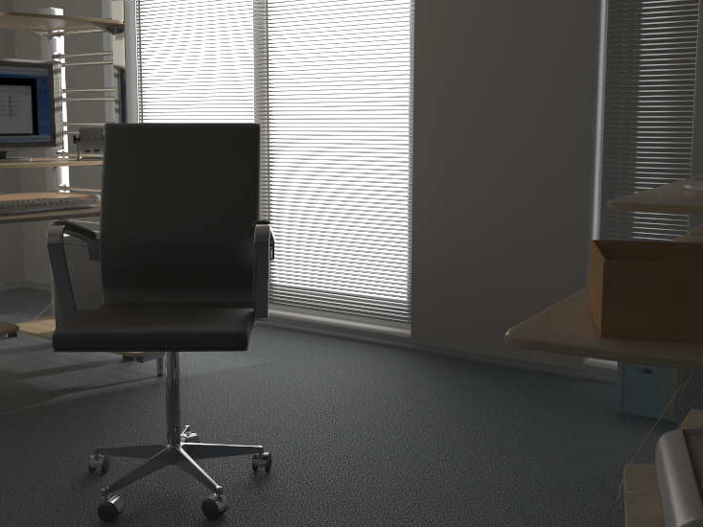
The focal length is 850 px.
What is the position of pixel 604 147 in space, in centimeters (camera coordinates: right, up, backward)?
(102, 47, -347)

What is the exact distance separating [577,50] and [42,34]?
7.59ft

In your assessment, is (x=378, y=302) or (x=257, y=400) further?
(x=378, y=302)

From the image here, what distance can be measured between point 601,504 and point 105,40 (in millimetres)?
3725

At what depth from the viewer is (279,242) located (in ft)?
14.4

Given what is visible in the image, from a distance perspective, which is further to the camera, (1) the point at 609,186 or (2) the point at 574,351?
(1) the point at 609,186

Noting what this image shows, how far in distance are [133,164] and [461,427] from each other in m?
1.42

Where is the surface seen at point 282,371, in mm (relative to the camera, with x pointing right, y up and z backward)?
(-293, -456, -3618)

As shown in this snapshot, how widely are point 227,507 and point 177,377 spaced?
389 mm

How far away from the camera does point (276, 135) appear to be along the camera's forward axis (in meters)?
4.30

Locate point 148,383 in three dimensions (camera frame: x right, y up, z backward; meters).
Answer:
(-0.82, -0.49, -3.43)

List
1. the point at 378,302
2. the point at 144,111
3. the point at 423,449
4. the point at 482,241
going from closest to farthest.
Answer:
1. the point at 423,449
2. the point at 482,241
3. the point at 378,302
4. the point at 144,111

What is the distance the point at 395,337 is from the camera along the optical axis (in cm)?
403

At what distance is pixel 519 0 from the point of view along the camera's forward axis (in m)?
3.49

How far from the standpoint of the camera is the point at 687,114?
10.8ft

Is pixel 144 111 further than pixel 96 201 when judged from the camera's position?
Yes

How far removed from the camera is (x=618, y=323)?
128 cm

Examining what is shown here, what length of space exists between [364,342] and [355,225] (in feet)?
1.85

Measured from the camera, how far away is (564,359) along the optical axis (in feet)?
11.8

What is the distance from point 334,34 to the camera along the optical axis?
4.18 metres

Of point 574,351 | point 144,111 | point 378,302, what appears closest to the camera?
point 574,351

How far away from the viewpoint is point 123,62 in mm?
3541

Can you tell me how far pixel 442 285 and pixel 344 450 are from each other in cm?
128
